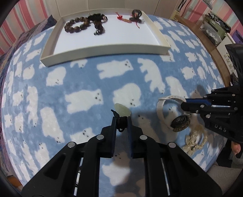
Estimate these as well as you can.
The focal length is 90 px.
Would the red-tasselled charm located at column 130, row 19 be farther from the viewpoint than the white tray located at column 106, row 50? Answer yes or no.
Yes.

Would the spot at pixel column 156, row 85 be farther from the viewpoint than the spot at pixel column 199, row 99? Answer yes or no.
Yes.

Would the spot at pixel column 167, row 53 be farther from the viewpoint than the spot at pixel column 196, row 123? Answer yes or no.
Yes.

